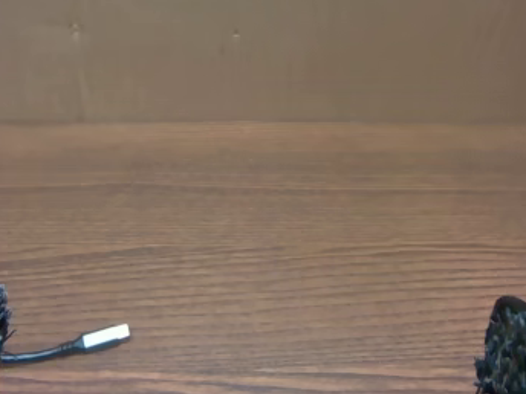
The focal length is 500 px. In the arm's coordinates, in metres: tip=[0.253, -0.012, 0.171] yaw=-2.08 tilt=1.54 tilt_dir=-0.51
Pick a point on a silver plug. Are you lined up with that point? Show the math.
Silver plug: at (106, 338)
Where the gripper would land if lowered vertically: below the image
Offset right in the image ≈ -0.089 m
Offset up in the image ≈ 0.153 m
Image right, in the arm's axes = (cos(yaw), sin(yaw)) = (cos(-2.08), sin(-2.08)) = (-0.487, -0.873)
Image up, in the arm's axes = (-sin(yaw), cos(yaw)) = (0.873, -0.487)
Move = offset right × image right + offset up × image up = -0.089 × (-0.487, -0.873) + 0.153 × (0.873, -0.487) = (0.177, 0.003) m
New position = tip + move = (0.253, -0.012) + (0.177, 0.003) = (0.430, -0.009) m
Distance to move = √(0.177² + 0.003²) = 0.177 m
Lined up (within 0.02 m)? 0.177 ≥ 0.02, so no
